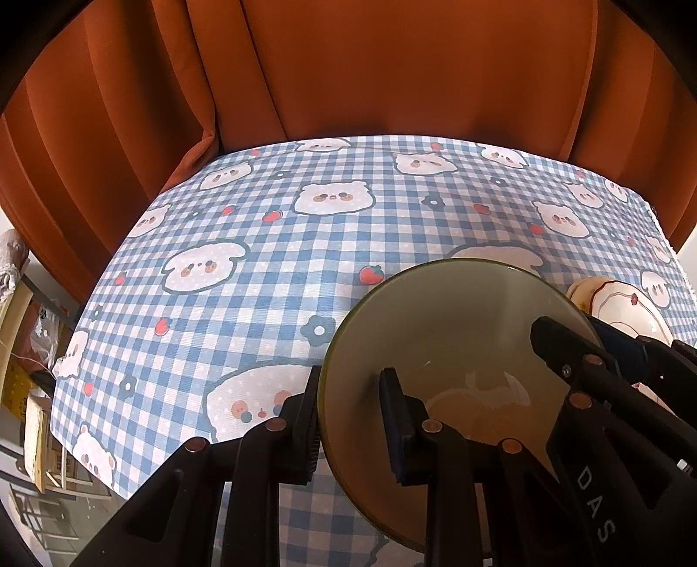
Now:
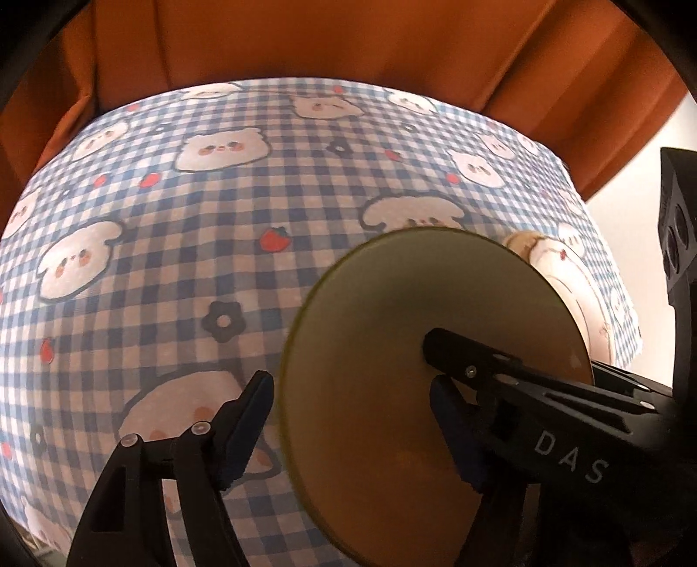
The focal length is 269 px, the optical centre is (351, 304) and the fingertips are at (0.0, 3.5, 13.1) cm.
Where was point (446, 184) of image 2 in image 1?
[529, 235]
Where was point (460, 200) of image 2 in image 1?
[541, 250]
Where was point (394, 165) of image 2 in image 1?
[481, 217]
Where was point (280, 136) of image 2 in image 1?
[383, 190]
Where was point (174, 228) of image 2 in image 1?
[289, 257]
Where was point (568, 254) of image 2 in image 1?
[640, 299]
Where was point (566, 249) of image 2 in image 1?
[638, 294]
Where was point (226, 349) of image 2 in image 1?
[316, 351]
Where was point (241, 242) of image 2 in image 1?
[343, 274]
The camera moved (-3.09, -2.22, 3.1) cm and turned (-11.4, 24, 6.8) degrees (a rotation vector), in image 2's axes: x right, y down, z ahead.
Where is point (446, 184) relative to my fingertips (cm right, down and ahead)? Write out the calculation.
In image 1: (529, 235)
Lens distortion: too large to triangulate
Estimated depth ~ 27.9 cm
Right of the camera ~ 11.2 cm
Down from the camera ~ -14.1 cm
Offset = (right, down, depth) - fingertips = (11.2, -14.1, 27.9) - (0.0, 3.5, 13.1) = (11.2, -17.6, 14.8) cm
Between the fingers? no
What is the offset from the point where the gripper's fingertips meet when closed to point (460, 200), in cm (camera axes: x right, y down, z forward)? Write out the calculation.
In image 1: (541, 250)
Lens distortion: too large to triangulate
Estimated depth ~ 27.3 cm
Right of the camera ~ 12.6 cm
Down from the camera ~ -11.9 cm
Offset = (right, down, depth) - fingertips = (12.6, -11.9, 27.3) - (0.0, 3.5, 13.1) = (12.6, -15.4, 14.2) cm
Between the fingers? no
